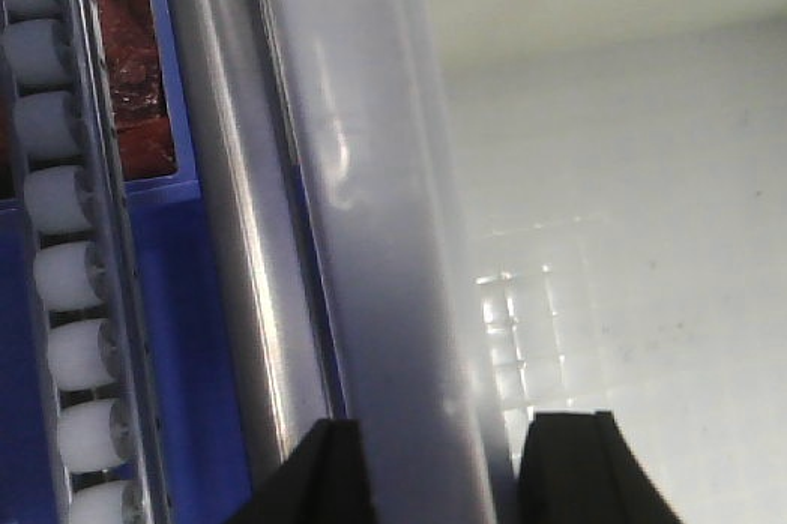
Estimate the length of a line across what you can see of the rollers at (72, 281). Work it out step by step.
Real size ≈ 3.7 cm
Endpoints: (35, 286), (118, 275)
Size in the image = sqrt((118 - 35)^2 + (286 - 275)^2) = 84 px
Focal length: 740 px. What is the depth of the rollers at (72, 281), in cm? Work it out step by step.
Distance from the camera = focal length * real size / size in the image = 740 * 3.7 / 84 = 32.6 cm
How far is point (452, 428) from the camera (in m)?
0.085
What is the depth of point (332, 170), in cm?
8.6
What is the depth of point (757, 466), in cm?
30.9
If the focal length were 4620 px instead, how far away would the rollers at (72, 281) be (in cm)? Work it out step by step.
Distance from the camera = focal length * real size / size in the image = 4620 * 3.7 / 84 = 203.5 cm
